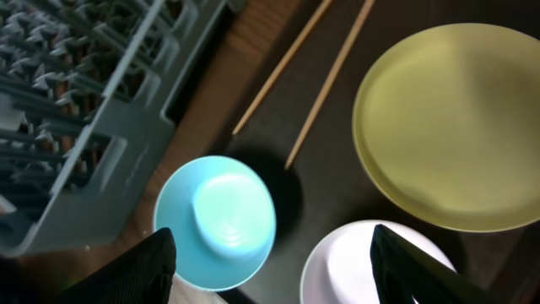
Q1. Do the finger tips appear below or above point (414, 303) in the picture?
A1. above

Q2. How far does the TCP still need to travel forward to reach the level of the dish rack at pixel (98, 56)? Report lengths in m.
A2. about 0.292 meters

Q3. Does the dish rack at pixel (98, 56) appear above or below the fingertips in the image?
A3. above

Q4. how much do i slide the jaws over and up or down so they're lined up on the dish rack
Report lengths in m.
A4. 0.218 meters left, then 0.037 meters up

